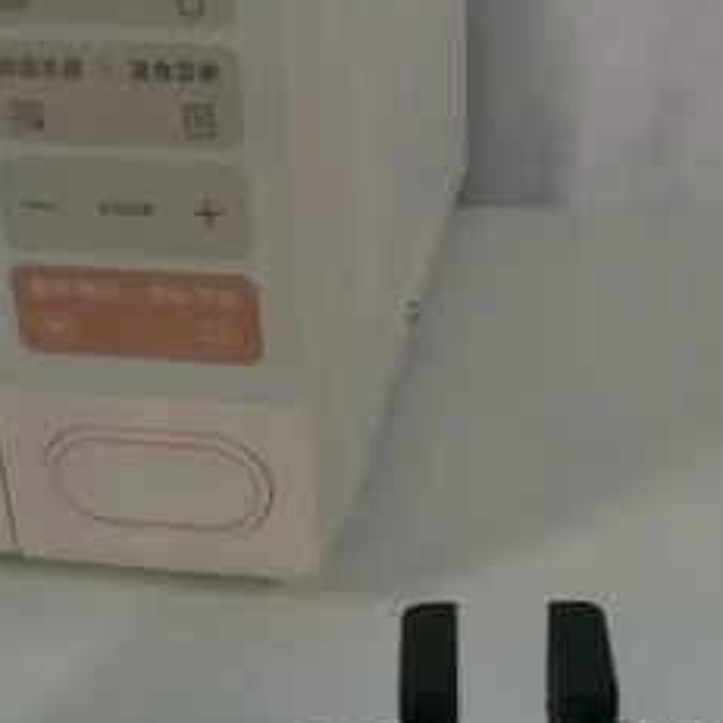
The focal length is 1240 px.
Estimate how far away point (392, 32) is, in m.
0.360
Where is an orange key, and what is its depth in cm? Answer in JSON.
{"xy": [142, 320], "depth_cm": 29.1}
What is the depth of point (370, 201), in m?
0.338
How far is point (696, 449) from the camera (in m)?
0.390
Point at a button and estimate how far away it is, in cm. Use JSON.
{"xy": [167, 483], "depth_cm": 31.2}
